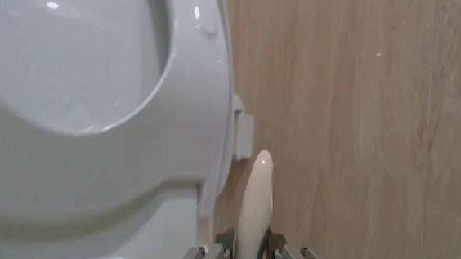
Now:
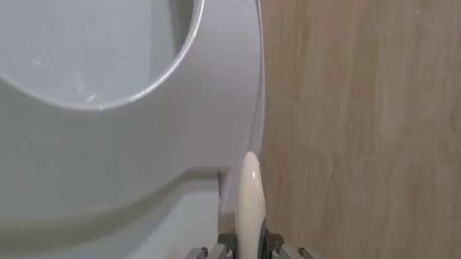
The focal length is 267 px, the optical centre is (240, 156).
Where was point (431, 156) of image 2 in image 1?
[402, 166]
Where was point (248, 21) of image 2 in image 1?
[219, 57]
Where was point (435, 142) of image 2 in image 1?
[405, 153]
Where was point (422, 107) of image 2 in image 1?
[394, 122]
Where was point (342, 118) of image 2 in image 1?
[325, 133]
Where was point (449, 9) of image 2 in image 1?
[414, 33]
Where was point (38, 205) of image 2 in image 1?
[48, 203]
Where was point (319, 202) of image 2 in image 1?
[307, 212]
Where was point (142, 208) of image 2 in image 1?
[130, 210]
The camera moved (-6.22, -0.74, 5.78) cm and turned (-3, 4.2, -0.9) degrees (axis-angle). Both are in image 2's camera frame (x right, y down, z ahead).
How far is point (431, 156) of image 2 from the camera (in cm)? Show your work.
In image 1: (402, 166)
Lens distortion: small
With the camera's turn undone = (402, 166) rotated by (3, -4.2, 0.9) degrees = (376, 154)
Parallax in x = 376 - 431 = -55 px
Pixels from centre = 376 - 240 = 136 px
Depth = (focal length * move right - pixels from centre * move ahead) / parallax = (267 * (-6.22) - 136 * 5.78) / (-55) = (-1660.74 - 786.08) / (-55) = -2446.82 / (-55) = 44.5 cm
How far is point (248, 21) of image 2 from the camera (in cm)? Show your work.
In image 1: (219, 57)
Lens distortion: small, but non-square pixels can throw off triangulation
Estimated depth ~ 29.8 cm
